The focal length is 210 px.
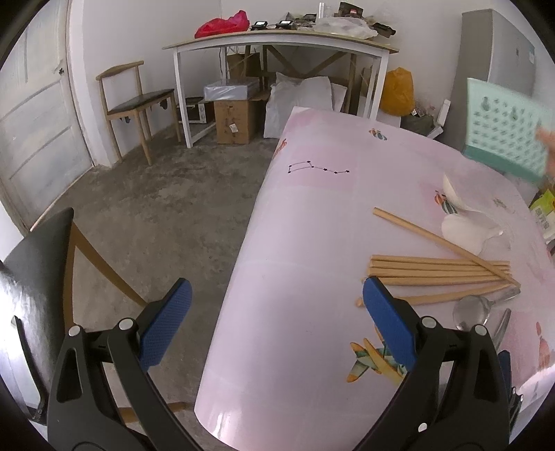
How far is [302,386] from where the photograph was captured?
101 mm

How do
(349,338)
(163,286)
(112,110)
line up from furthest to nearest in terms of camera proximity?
1. (112,110)
2. (163,286)
3. (349,338)

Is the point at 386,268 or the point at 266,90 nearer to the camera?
the point at 386,268

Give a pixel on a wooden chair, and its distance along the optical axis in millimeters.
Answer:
(135,101), 945 millimeters

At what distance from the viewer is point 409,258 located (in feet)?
0.548

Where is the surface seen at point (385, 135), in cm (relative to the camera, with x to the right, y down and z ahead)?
(21.9, -17.8, 37.9)

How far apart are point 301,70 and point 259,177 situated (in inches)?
52.42

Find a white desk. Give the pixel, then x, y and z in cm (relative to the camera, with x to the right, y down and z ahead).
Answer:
[278,38], at (-0.5, -79.1, 67.4)

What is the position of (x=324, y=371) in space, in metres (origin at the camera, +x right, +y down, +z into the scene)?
(0.029, 0.094, 0.108)

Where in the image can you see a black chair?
(31, 278)

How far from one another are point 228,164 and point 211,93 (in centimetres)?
47.0

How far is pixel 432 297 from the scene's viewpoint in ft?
0.457

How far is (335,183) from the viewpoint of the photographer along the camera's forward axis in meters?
0.243

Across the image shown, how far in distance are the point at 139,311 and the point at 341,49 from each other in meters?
1.589

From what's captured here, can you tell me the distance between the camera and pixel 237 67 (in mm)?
1391

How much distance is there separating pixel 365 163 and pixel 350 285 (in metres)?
0.197

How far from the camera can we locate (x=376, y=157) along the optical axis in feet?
0.988

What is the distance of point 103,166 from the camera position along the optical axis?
1161 mm

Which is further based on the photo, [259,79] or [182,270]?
[259,79]

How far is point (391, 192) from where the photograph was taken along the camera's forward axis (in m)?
0.238
